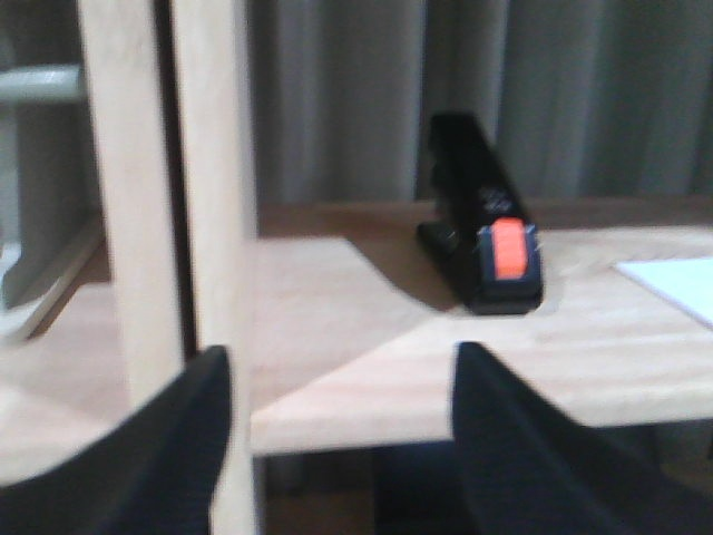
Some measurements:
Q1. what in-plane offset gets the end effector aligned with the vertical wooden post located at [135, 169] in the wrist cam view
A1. Approximately 6.4 centimetres to the left and 2.9 centimetres up.

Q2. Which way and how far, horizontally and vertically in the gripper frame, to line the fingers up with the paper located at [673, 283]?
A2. The in-plane displacement from the gripper axis to the paper located at [673, 283] amounts to 20.9 centimetres to the right and 8.0 centimetres down.

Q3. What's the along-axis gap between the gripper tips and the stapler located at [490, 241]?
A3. Still 17.3 centimetres.

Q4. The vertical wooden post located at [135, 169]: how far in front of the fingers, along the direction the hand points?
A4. Around 6.9 centimetres forward.

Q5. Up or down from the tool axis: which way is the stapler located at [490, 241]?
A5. In the end effector's frame, the vertical direction toward the stapler located at [490, 241] is down.

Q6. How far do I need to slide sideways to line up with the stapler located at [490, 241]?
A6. Probably 8.2 centimetres to the right.

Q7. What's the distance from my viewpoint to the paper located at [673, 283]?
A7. Approximately 34.6 centimetres.

